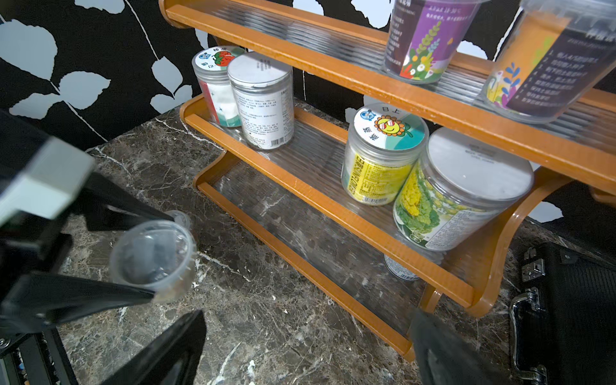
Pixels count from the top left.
What would it take, sideways and vertically, for the arm to point at the black case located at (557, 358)?
Answer: right by 318 mm and down by 204 mm
Compute the distance along the gripper's forward axis from the finger tips to the black case.
Answer: 99 mm
